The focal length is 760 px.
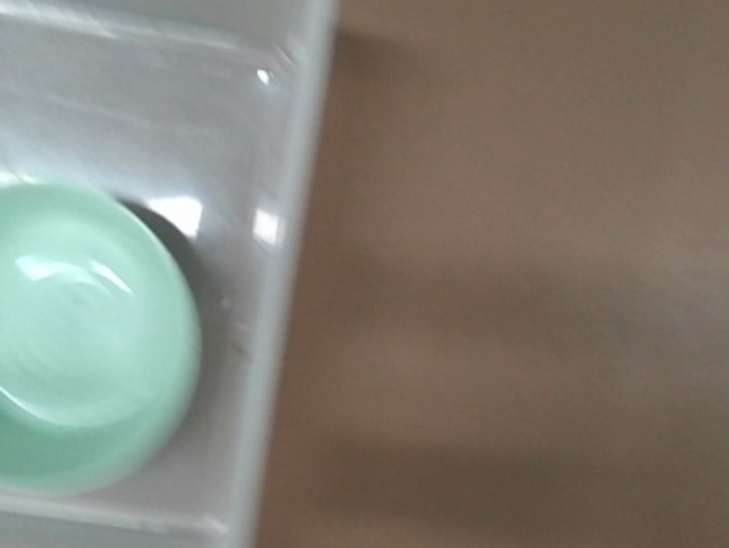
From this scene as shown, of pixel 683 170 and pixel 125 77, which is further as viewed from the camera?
pixel 683 170

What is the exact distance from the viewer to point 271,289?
0.332 meters

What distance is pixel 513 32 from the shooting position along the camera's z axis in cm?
34.1

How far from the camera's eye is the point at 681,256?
351 mm

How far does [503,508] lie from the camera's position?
0.348 metres

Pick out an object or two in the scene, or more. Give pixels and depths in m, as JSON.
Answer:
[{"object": "box", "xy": [273, 262], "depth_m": 0.334}, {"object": "bowl", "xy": [36, 336], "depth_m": 0.328}]

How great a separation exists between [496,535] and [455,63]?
8.48 inches

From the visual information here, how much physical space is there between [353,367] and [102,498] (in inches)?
5.08

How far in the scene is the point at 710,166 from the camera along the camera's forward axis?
35.1 centimetres

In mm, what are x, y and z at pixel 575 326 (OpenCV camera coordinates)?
(97, 25, 348)

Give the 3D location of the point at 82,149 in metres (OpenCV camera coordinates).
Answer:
(-0.121, -0.053, 0.326)

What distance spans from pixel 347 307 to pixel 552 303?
0.093 m

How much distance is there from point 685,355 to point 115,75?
0.932ft

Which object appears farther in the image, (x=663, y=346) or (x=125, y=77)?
(x=663, y=346)

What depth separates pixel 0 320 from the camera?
1.070 feet

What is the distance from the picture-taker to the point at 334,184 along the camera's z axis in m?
0.336

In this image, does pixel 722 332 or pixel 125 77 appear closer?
pixel 125 77

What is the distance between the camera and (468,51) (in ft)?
1.112
